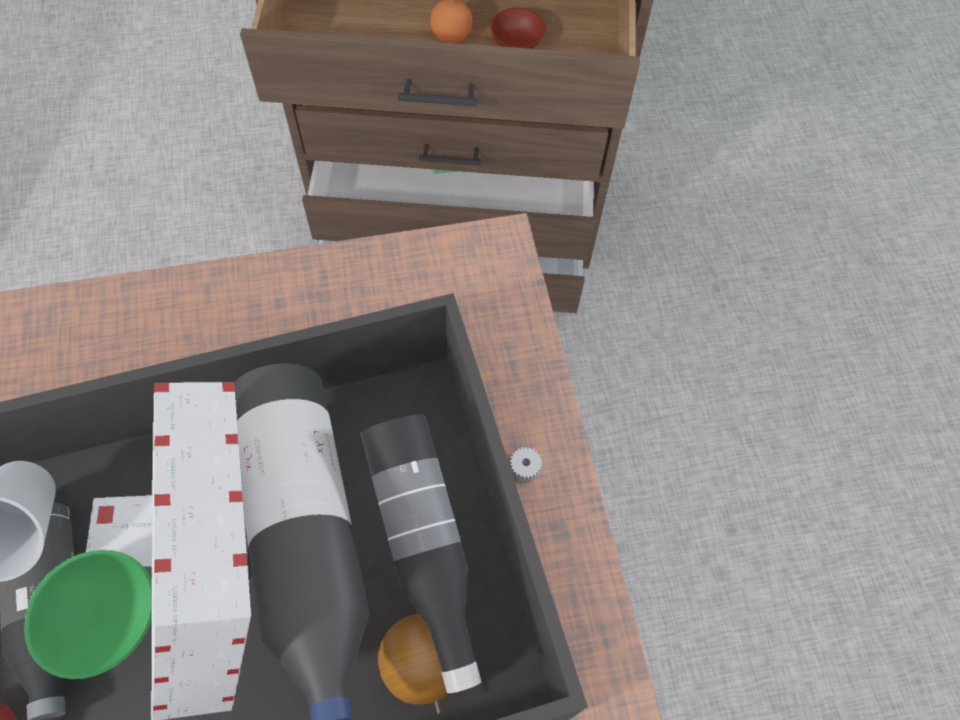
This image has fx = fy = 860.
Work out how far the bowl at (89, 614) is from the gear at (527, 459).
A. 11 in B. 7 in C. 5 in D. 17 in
D
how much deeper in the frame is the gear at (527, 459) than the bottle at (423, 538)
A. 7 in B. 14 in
A
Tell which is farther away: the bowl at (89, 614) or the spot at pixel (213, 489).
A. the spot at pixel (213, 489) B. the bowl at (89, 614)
B
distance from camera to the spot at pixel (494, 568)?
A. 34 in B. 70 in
A
